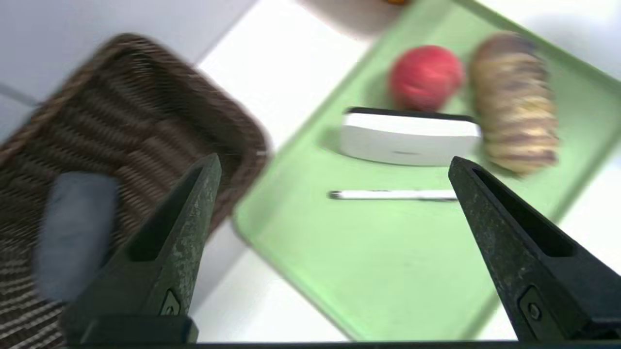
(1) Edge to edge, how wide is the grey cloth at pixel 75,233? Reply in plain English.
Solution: The grey cloth at pixel 75,233: about 6.4cm.
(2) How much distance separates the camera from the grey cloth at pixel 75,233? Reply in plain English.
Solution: Maybe 29.7cm.
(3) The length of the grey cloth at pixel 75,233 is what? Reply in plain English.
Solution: It's about 12.2cm long.
